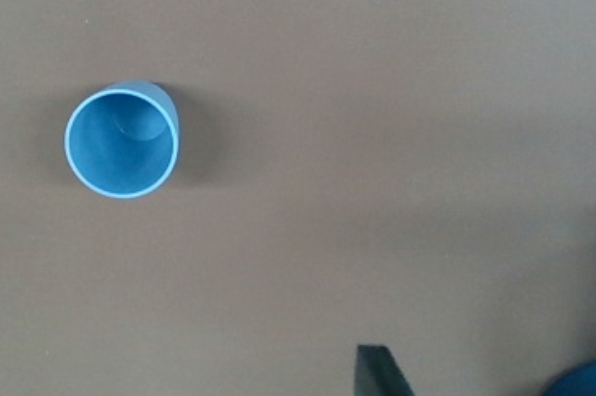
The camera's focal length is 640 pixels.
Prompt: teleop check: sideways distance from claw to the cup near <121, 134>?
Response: 2.5 inches left

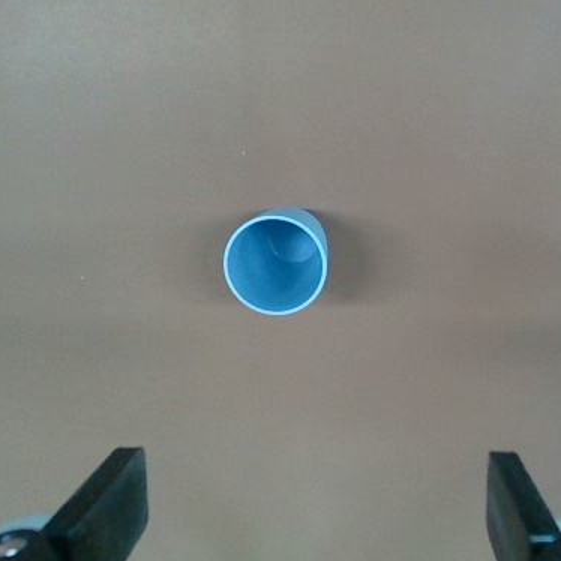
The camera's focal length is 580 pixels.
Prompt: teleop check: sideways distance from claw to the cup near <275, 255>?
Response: 2.5 inches left

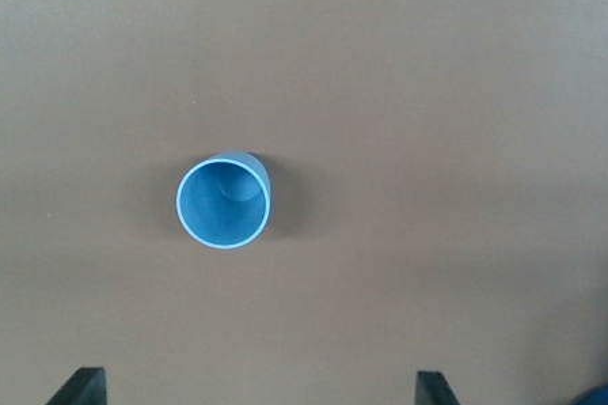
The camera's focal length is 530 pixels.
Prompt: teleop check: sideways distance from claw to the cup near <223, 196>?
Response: 2.5 inches left

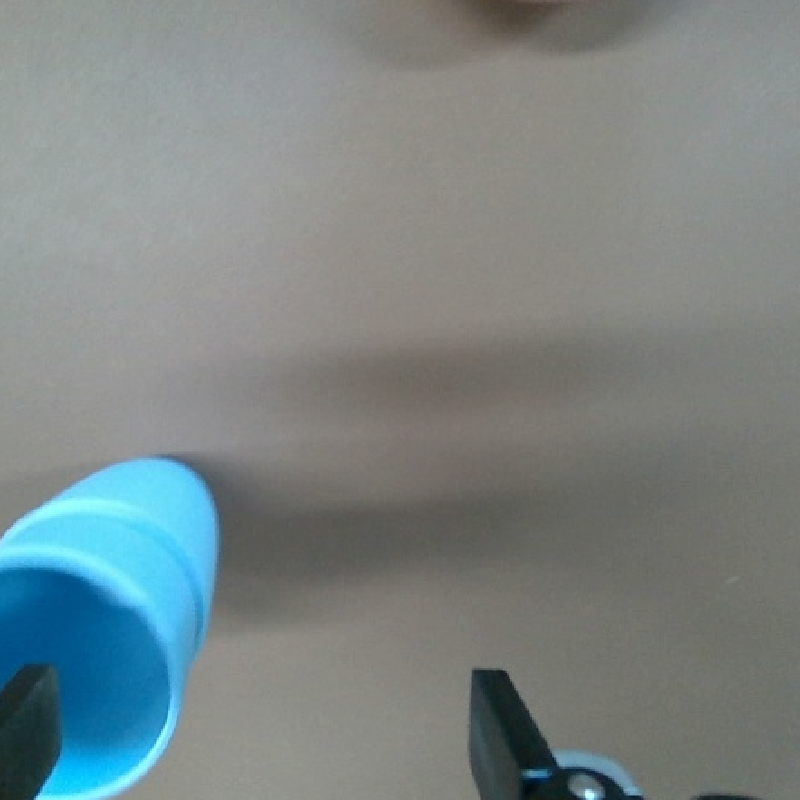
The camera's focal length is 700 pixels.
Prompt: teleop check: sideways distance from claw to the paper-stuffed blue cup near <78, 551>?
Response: 2.3 inches left

